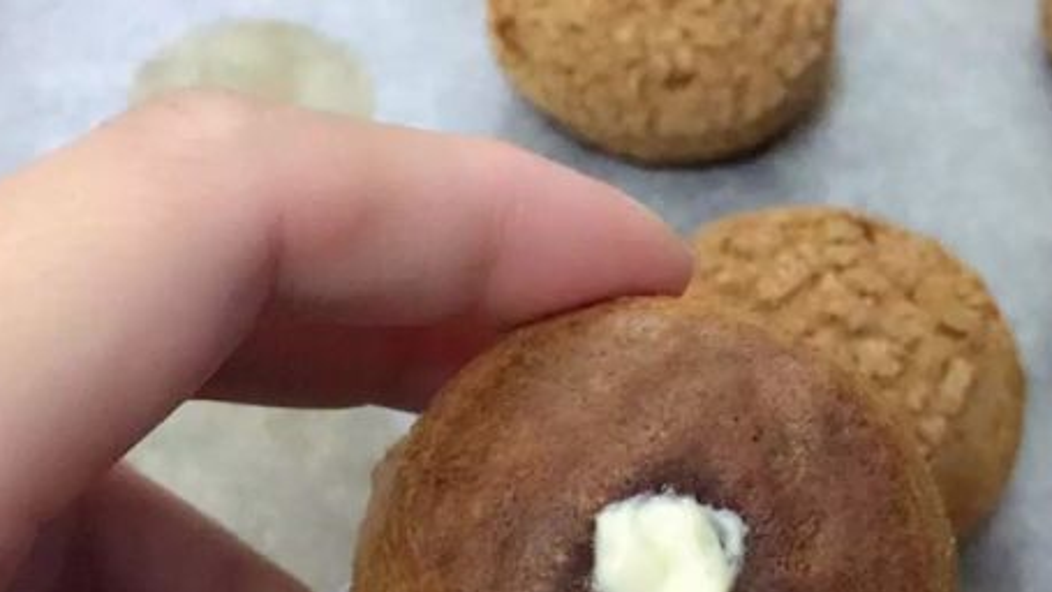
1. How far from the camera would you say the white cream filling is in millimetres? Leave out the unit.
258
